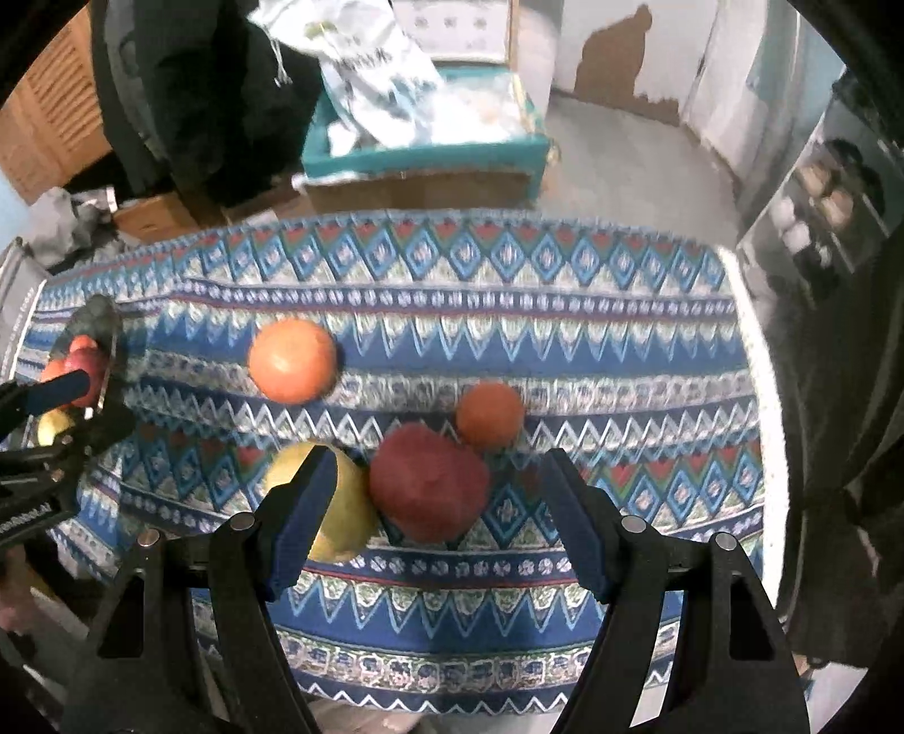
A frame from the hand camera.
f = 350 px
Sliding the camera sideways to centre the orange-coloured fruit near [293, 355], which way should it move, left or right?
left
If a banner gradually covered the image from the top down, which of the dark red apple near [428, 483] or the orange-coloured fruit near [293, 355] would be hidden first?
the orange-coloured fruit
